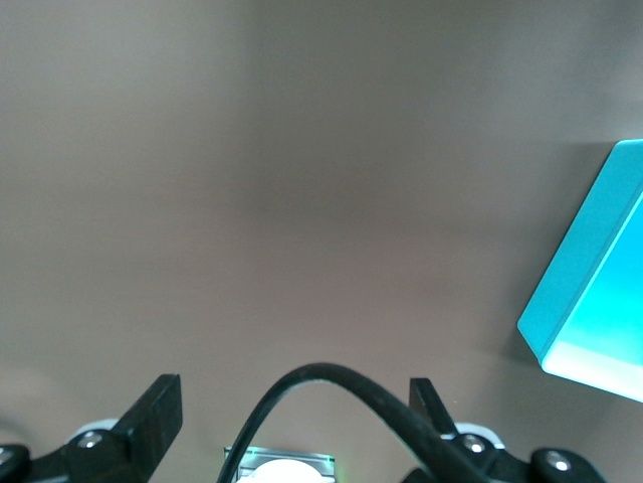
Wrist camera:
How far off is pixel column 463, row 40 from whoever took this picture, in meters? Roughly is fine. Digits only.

0.47

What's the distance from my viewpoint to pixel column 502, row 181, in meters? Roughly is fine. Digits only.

0.53

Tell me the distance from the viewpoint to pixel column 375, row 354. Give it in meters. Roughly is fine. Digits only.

0.62

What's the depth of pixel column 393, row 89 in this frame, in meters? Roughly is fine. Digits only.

0.49

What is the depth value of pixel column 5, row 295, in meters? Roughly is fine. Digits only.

0.61

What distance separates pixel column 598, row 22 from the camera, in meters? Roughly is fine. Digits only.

0.46

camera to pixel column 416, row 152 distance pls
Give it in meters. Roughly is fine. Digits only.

0.52

